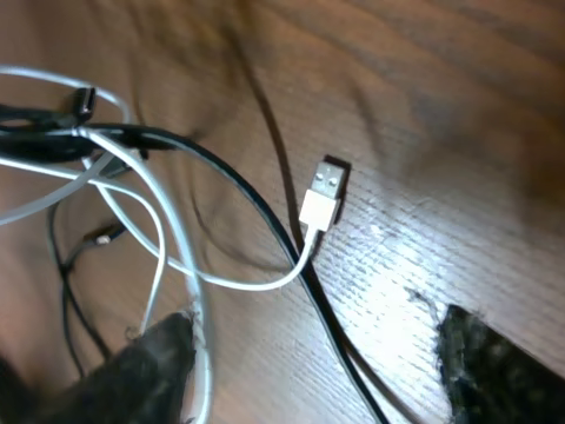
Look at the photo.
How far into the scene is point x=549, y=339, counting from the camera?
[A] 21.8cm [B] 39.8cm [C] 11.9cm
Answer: C
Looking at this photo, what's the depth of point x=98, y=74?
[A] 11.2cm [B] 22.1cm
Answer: B
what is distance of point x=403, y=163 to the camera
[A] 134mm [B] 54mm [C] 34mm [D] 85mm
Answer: A
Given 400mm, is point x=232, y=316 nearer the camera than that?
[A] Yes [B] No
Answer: A
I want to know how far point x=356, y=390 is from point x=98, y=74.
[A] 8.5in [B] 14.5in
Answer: A
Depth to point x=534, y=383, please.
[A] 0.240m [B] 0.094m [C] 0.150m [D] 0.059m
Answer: D
